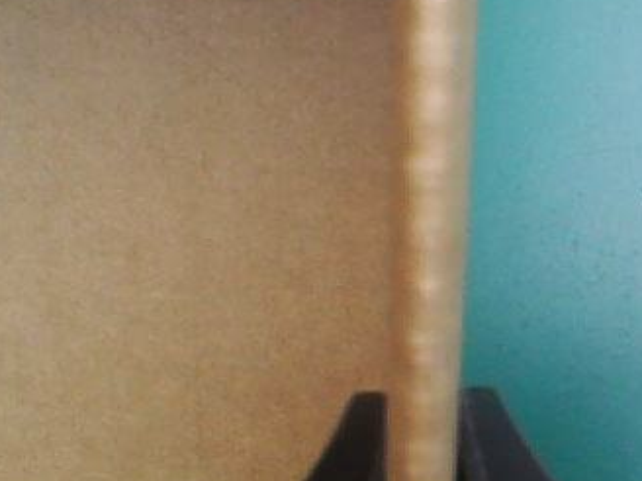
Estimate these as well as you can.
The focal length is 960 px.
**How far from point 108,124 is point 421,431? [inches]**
4.4

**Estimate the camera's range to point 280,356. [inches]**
7.1

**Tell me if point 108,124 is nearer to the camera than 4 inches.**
no

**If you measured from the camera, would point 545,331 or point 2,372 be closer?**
point 2,372

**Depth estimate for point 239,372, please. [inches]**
7.1

